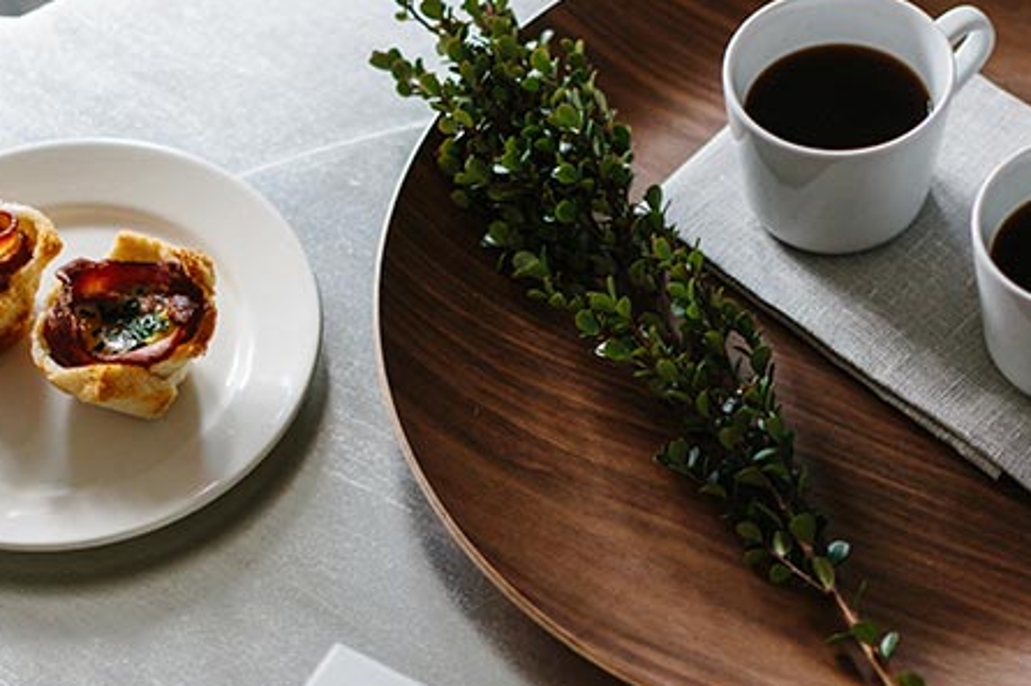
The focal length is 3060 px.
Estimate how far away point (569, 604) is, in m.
1.023
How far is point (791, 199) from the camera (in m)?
1.079
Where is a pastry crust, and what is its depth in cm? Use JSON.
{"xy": [105, 345], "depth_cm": 107.1}
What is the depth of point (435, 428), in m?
1.068
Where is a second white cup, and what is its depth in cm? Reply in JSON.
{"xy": [863, 167], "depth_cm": 105.6}
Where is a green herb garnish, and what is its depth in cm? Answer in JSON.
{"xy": [620, 276], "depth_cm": 109.3}
